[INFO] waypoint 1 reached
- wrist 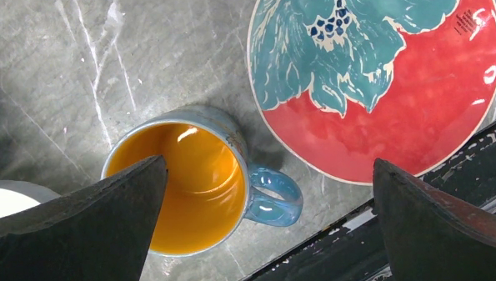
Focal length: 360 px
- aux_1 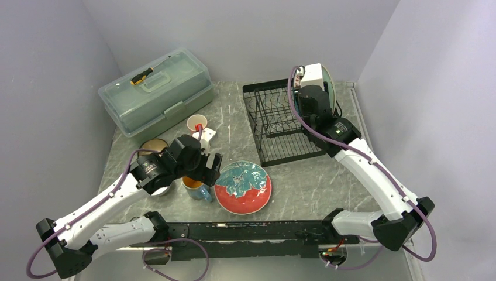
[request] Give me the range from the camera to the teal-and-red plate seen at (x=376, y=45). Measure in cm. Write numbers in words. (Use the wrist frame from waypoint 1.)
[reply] twenty-nine centimetres
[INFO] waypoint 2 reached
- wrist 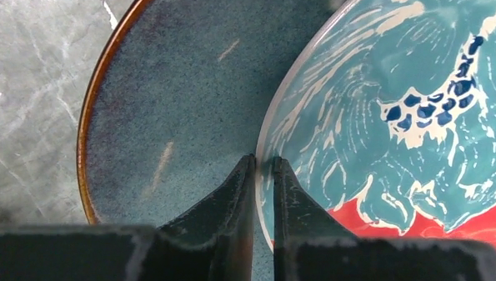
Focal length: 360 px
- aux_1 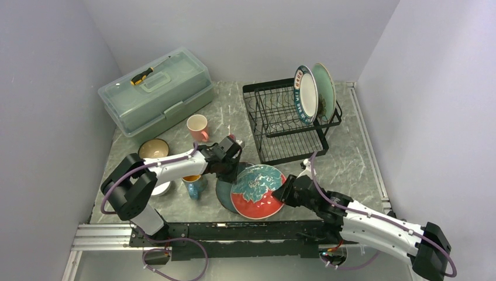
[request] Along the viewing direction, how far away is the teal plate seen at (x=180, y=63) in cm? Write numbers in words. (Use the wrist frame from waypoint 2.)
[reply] twelve centimetres
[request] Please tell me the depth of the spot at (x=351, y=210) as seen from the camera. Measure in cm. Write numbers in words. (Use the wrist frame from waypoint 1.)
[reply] thirty-four centimetres
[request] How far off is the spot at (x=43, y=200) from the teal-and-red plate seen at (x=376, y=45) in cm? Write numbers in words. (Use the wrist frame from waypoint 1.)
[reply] twenty-eight centimetres
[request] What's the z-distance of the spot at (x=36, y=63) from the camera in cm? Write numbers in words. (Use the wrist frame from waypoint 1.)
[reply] thirty-two centimetres
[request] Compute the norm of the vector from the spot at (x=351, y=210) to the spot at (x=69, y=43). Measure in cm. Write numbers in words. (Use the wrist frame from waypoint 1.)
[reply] twenty-nine centimetres
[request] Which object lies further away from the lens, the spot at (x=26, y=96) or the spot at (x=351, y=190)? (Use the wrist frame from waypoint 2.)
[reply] the spot at (x=351, y=190)
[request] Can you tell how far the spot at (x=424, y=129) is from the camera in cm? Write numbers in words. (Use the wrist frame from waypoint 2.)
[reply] fifteen centimetres
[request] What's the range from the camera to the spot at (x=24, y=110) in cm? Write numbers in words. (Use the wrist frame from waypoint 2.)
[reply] fourteen centimetres
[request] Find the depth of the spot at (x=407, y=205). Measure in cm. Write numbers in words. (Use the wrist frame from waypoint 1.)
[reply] ten centimetres
